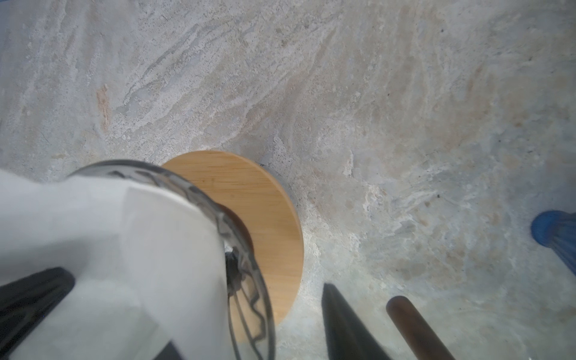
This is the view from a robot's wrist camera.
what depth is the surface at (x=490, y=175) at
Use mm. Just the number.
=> 182
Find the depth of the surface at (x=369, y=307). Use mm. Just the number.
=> 215
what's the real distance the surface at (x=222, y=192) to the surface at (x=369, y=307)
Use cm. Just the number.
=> 20.4
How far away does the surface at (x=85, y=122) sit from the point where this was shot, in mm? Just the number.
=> 276
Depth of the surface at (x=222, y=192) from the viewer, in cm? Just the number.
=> 12.3
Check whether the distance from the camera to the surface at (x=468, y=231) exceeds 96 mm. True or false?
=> true
